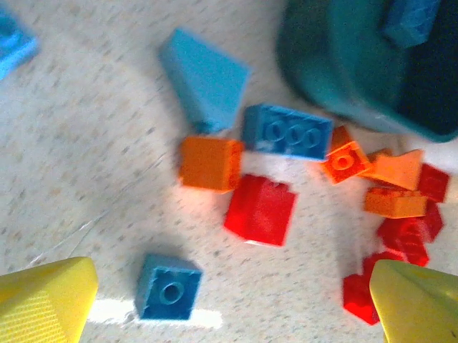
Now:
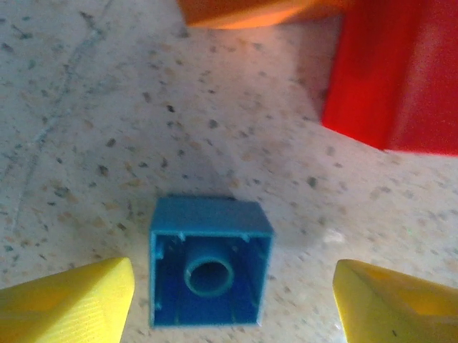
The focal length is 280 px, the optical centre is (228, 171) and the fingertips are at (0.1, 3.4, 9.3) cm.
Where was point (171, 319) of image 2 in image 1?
[151, 315]
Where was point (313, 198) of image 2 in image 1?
[217, 261]
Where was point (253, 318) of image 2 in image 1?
[188, 317]
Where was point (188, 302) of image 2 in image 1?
[160, 307]
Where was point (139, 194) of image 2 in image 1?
[135, 253]
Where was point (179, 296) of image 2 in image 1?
[154, 304]
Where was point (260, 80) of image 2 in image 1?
[201, 205]
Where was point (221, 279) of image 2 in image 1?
[176, 295]
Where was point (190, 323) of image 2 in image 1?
[159, 318]
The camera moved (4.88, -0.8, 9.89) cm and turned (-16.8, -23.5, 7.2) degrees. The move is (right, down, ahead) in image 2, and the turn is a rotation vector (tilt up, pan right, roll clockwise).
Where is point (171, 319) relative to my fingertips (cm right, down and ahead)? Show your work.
Same point in image 1: (151, 315)
Lens distortion: small
Corrected for the turn = (151, 315) rotated by (16.8, 23.5, -7.2) degrees = (282, 221)
Shift in x = 282 - 171 = 111 px
Pixels from centre = 282 - 228 = 54 px
Depth = (focal length · move right - pixels from centre · move ahead) / shift = (280 · 4.88 - 54 · 9.89) / 111 = (1366.4 - 534.06) / 111 = 832.34 / 111 = 7.5 cm
Right of the camera = (x - centre x) · depth / focal length = (171 - 228) · 7.5 / 280 = -1.5 cm
Down from the camera = (y - centre y) · depth / focal length = (319 - 171) · 7.5 / 280 = 4.0 cm
Offset = (right, down, depth) - fingertips = (-1.5, 4.0, 7.5) - (0.1, 3.4, 9.3) = (-1.6, 0.6, -1.8) cm
Between the fingers? yes
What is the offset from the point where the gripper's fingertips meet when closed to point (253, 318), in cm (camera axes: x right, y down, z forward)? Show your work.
Same point in image 1: (188, 317)
Lens distortion: small
Corrected for the turn = (188, 317) rotated by (16.8, 23.5, -7.2) degrees = (316, 223)
Shift in y = 223 - 318 = -95 px
Pixels from centre = 223 - 171 = 52 px
Depth = (focal length · move down - pixels from centre · move ahead) / shift = (280 · (-0.8) - 52 · 9.89) / (-95) = (-224 - 514.28) / (-95) = -738.28 / (-95) = 7.8 cm
Right of the camera = (x - centre x) · depth / focal length = (253 - 228) · 7.8 / 280 = 0.7 cm
Down from the camera = (y - centre y) · depth / focal length = (318 - 171) · 7.8 / 280 = 4.1 cm
Offset = (right, down, depth) - fingertips = (0.7, 4.1, 7.8) - (0.1, 3.4, 9.3) = (0.6, 0.7, -1.5) cm
Between the fingers? yes
